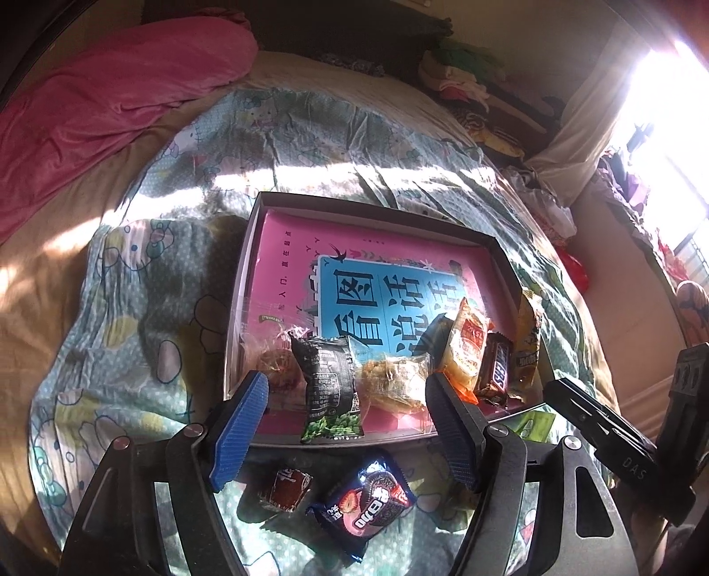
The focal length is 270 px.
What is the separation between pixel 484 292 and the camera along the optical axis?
0.974 ft

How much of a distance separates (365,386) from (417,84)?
6.043 ft

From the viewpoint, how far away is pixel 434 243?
0.32m

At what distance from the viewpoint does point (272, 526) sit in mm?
128

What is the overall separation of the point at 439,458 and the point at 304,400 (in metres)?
0.12

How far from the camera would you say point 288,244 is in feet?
0.83

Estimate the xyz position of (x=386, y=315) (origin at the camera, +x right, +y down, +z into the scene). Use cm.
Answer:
(3.3, 1.0, 24.2)

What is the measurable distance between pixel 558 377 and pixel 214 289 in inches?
16.41

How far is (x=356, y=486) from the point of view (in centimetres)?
14.2

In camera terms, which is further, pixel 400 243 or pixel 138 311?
pixel 400 243

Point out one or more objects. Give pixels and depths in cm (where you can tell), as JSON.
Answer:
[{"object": "black pea packet", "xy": [330, 390], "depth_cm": 15.1}, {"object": "Oreo packet", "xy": [364, 505], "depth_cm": 13.7}, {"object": "pink duvet", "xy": [111, 98]}, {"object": "small red-brown packet", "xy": [286, 485], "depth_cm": 13.3}, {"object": "clear-wrapped pastry", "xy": [395, 382]}, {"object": "shallow grey tray", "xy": [371, 211], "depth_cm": 28.5}]

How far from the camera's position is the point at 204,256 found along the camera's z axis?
0.21 metres

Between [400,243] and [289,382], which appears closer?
[289,382]

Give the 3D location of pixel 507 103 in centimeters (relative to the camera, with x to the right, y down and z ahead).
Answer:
(96.3, -122.0, 111.8)

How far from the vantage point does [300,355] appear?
6.21 inches

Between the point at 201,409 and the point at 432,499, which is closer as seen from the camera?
the point at 201,409

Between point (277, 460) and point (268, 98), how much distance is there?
0.58m

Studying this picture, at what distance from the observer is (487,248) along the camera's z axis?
0.33 meters
